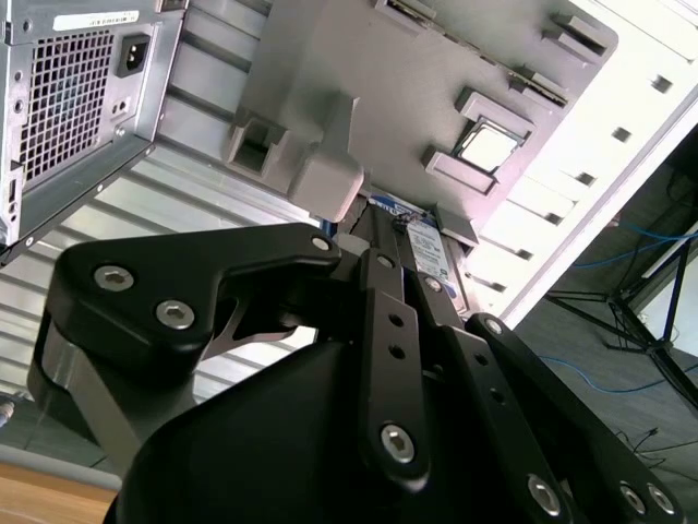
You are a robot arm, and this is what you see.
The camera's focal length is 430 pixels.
Q: Need depth of the spot at (x=235, y=426) from the camera.
A: 6 cm
Q: More than 50 cm between the camera and the spot at (x=188, y=34)?
A: no
Q: What depth would a depth sensor at the camera report for the spot at (x=77, y=198)?
A: 24 cm
